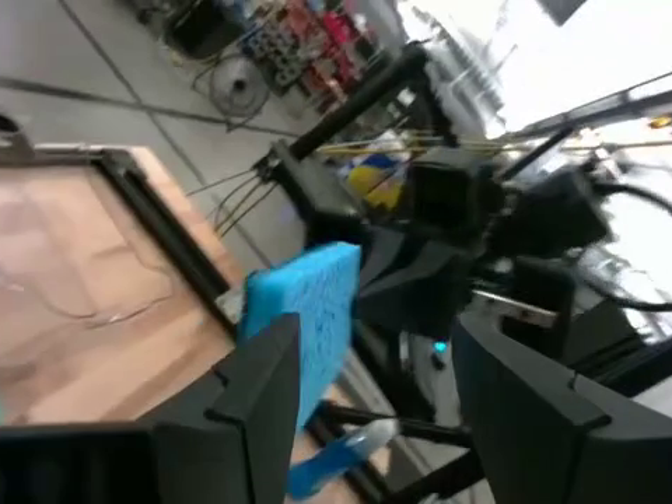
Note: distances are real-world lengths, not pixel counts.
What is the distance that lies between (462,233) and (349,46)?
14.483ft

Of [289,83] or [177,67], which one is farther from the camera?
[289,83]

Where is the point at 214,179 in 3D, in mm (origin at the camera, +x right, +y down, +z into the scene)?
(-827, -493, 3116)

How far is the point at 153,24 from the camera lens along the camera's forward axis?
384.8 centimetres

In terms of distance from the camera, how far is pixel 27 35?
94.18 inches

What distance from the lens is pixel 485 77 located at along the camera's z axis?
12.851 feet

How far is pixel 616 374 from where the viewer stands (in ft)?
1.973

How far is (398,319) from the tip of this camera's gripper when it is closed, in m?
0.139

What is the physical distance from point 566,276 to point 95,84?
9.928 feet

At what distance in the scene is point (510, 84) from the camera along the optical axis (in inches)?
152.07

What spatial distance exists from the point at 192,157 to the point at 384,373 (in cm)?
250.7

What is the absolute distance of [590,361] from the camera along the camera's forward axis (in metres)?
3.718

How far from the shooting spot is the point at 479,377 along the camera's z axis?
89mm

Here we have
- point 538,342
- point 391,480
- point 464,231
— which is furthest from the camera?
point 391,480

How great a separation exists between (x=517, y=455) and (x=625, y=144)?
14.844 ft

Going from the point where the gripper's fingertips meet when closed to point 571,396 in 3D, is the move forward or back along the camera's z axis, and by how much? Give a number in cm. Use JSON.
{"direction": "back", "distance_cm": 4.3}

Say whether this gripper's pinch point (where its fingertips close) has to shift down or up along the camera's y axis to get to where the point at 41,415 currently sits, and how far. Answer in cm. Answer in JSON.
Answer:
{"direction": "down", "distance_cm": 12.7}

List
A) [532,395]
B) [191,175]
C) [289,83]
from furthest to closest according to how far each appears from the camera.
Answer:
[289,83] > [191,175] > [532,395]

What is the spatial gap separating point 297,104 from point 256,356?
4.805 metres

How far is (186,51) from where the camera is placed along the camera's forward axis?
12.917 feet

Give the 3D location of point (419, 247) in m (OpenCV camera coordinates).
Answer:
(0.053, -0.003, 0.288)

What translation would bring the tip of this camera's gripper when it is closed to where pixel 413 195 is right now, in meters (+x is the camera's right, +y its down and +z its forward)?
(0.042, -0.059, 0.202)

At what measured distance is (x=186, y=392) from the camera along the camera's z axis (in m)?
0.067

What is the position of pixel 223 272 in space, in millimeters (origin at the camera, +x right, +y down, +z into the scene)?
(-196, 35, 793)

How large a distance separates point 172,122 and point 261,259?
1.165 metres

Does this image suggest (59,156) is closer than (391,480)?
Yes

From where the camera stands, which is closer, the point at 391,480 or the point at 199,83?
the point at 391,480
